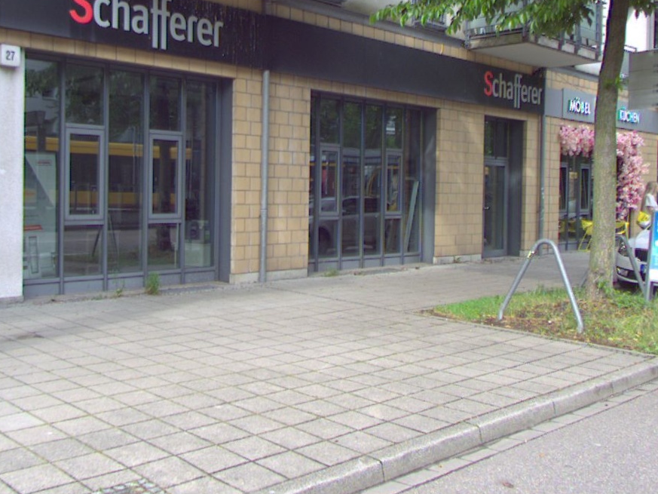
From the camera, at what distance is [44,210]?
1043 cm

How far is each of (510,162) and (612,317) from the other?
9048mm

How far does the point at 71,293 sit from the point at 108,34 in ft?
10.6

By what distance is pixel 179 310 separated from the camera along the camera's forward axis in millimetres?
8589

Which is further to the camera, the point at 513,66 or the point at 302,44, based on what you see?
the point at 513,66

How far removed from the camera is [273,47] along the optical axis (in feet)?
36.7

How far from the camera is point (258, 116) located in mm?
11255

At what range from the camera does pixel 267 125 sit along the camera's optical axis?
36.9 ft

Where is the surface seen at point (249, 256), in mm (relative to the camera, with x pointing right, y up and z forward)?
(-1229, -126, 11286)

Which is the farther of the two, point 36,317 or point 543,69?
point 543,69

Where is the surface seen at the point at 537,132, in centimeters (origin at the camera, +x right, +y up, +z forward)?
(465, 251, 1764)

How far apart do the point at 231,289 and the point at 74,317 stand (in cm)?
283

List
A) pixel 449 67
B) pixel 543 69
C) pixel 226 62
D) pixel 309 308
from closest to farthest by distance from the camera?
pixel 309 308
pixel 226 62
pixel 449 67
pixel 543 69

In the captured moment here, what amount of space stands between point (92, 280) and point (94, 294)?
0.34 metres

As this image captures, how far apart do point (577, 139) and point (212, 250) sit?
10.8 meters

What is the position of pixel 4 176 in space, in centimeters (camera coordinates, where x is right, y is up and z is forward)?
(-382, 80, 838)

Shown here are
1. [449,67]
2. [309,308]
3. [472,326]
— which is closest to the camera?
[472,326]

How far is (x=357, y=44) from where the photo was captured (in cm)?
1266

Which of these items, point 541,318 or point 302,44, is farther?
point 302,44

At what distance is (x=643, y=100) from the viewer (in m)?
10.6

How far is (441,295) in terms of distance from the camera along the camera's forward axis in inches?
422

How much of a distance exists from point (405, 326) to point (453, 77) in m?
7.92

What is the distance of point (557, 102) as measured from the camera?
59.8 ft
